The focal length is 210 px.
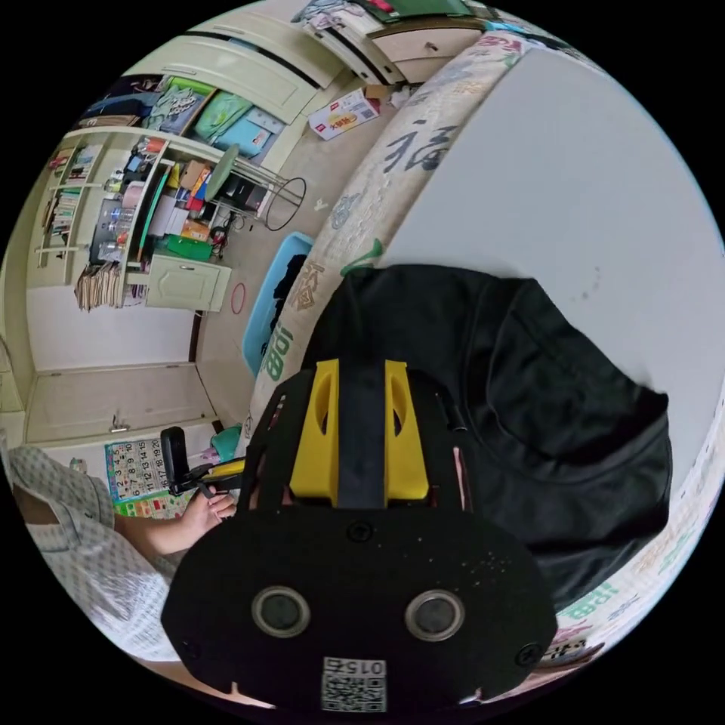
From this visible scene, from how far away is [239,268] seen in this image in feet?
4.63

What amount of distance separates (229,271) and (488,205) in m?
1.92

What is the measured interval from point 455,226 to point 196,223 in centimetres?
208.1

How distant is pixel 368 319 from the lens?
180 millimetres

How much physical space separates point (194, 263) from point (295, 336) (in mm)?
1666

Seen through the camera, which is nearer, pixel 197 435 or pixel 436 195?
pixel 436 195

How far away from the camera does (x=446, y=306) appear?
0.492 ft

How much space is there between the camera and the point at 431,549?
0.04 meters

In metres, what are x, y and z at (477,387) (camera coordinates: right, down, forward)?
(0.085, 0.015, 0.143)

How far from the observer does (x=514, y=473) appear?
0.417ft

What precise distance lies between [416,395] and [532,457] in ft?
0.40

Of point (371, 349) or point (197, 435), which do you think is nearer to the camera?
point (371, 349)

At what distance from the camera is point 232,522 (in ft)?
0.14

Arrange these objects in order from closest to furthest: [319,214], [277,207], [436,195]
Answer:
[436,195] → [319,214] → [277,207]

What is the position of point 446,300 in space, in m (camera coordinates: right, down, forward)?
(0.064, -0.051, 0.149)

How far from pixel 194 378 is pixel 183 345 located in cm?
42.2

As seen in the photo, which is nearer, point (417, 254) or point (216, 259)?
point (417, 254)

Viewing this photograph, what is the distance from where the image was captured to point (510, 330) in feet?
0.42

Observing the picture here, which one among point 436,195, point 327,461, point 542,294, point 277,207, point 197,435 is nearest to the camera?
point 327,461

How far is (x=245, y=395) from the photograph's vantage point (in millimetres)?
1416

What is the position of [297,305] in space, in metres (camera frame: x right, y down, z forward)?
(-0.093, -0.088, 0.289)

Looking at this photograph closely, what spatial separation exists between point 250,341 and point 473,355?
2.689 ft

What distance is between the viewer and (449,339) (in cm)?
15.1
